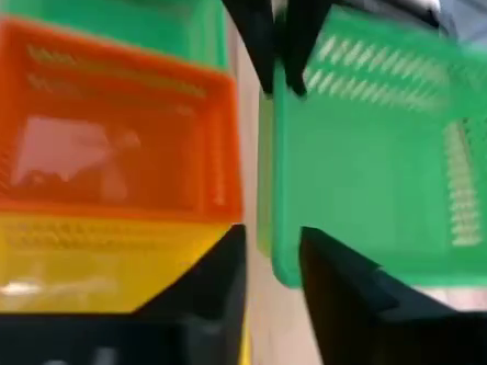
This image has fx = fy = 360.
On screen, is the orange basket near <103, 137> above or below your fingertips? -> The orange basket near <103, 137> appears above the fingertips in the photo.
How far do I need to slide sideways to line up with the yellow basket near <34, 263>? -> About 14.2 cm to the left.
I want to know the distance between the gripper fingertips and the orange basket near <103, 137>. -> Looks like 20.2 cm.
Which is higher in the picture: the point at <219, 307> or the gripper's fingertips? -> In the picture, the gripper's fingertips appear higher than the point at <219, 307>.
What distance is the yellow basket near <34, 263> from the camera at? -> Its depth is about 22.1 cm.
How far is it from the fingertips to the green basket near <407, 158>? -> It measures 16.6 cm.
